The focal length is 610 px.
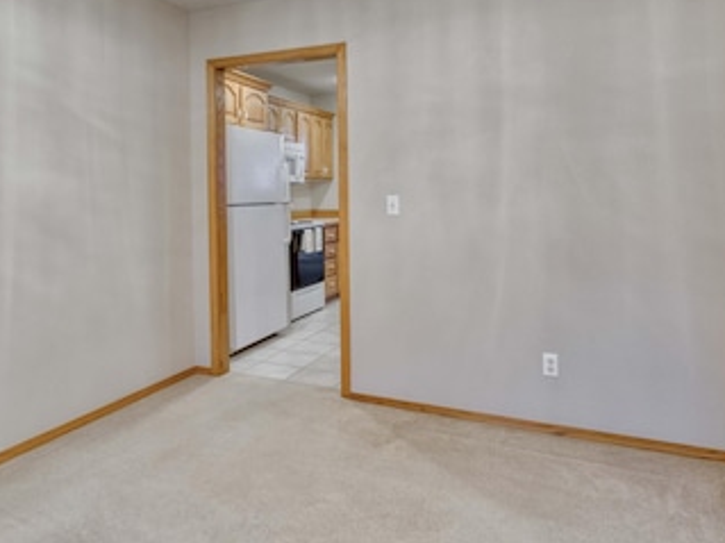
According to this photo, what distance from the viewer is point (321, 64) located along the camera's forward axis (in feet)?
17.1

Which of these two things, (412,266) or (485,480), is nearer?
(485,480)

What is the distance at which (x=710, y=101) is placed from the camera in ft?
9.29

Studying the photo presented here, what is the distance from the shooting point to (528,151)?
10.2ft

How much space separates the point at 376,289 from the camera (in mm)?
3514

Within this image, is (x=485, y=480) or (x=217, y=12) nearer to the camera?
(x=485, y=480)

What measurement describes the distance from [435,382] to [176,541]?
1.68 m

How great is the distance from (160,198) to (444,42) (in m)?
1.89

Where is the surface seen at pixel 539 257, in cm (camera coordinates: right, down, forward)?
(85, -9, 317)

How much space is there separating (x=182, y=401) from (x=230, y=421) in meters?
0.45

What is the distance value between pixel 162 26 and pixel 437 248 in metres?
2.13

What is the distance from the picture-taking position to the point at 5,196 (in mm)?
2565

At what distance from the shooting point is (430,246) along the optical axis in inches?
132

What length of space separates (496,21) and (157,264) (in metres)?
2.35

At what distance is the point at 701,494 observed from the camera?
2692 mm

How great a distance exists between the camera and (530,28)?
3038mm

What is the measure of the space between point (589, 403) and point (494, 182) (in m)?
1.15

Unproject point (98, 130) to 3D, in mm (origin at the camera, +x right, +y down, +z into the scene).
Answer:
(-1421, -759, 3049)

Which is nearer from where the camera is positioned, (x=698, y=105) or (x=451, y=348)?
(x=698, y=105)

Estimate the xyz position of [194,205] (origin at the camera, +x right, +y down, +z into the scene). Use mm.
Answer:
(-1122, -446, 3886)

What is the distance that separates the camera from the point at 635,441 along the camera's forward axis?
313 centimetres
